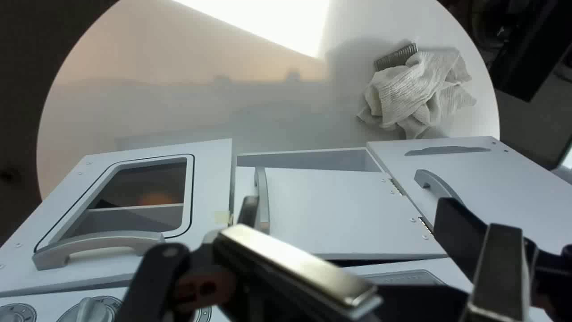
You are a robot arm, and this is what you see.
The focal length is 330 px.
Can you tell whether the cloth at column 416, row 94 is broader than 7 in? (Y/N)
N
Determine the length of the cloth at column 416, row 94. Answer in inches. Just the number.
8.5
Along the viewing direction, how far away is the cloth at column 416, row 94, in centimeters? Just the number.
57.6
